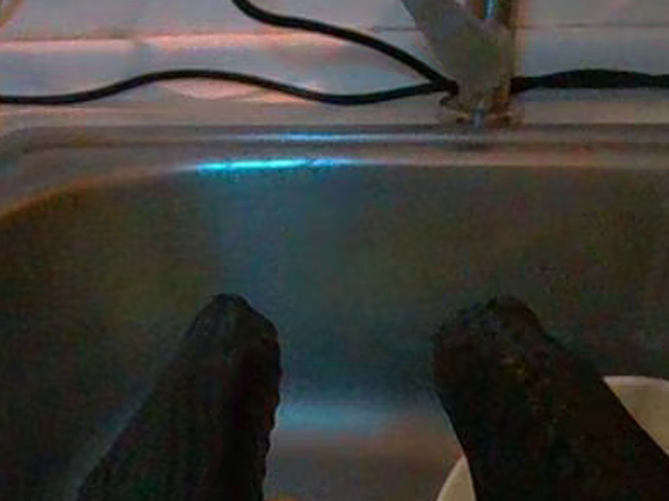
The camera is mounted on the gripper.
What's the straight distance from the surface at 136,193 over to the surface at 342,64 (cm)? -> 14.5 centimeters
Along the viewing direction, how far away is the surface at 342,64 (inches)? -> 15.9 inches
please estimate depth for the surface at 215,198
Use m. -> 0.352 meters
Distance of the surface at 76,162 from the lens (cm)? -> 34.5 centimeters
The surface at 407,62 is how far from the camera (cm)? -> 39.2 centimeters
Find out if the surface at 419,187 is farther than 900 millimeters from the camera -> No
